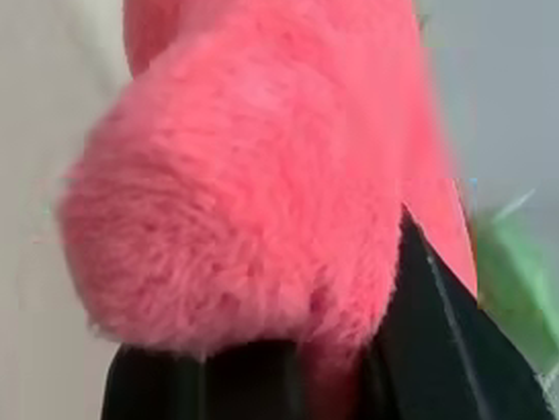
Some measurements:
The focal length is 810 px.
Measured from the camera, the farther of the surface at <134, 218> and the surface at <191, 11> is the surface at <191, 11>.
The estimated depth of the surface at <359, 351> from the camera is 6.7 cm.
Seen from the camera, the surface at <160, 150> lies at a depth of 5.6 cm.
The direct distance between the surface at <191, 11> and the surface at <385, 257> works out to 3.0 cm.
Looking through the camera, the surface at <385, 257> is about 6.8 cm away.
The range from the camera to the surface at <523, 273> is 53.4 cm.
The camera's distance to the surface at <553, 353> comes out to 51.0 cm.
